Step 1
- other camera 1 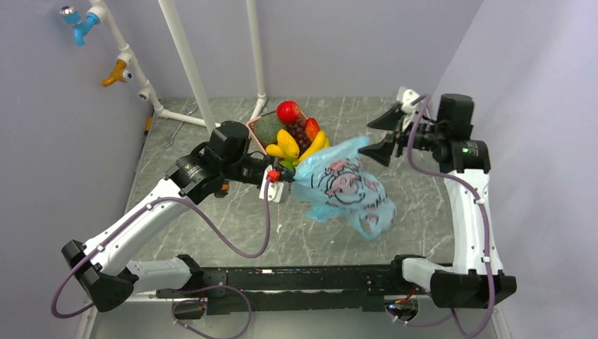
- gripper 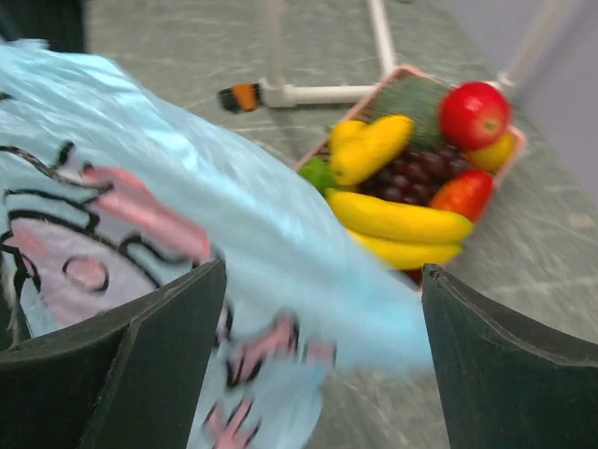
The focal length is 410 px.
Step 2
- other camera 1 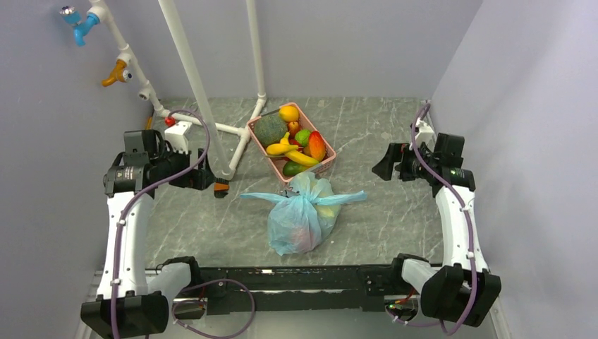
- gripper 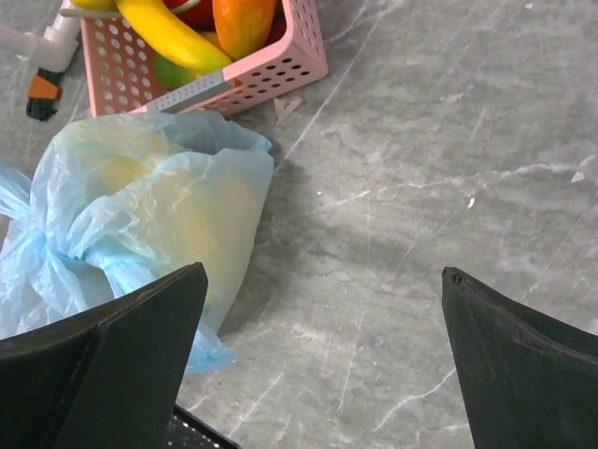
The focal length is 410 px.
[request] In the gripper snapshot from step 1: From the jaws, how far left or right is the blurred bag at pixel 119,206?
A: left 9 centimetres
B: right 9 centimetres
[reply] A
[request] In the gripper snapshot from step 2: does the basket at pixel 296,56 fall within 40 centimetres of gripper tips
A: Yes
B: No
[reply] A
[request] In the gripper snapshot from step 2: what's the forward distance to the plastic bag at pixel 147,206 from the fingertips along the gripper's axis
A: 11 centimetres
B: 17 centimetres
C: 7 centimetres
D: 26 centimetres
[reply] A
